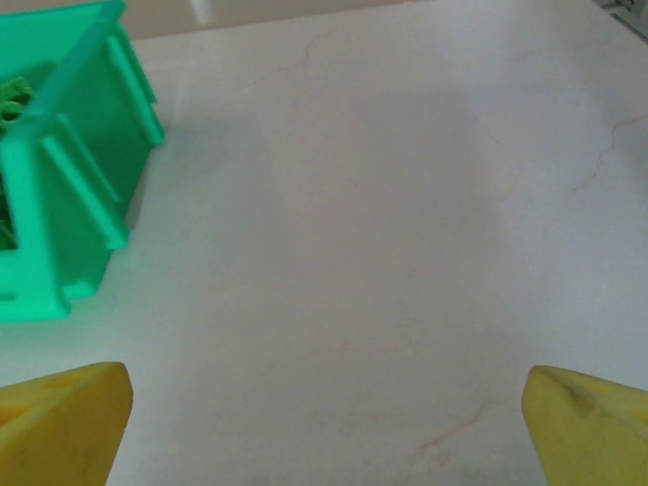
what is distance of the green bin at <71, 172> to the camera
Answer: 16.2 cm
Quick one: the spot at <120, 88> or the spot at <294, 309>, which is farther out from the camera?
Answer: The spot at <120, 88>
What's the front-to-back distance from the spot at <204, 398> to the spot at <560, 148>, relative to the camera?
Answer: 6.7 cm
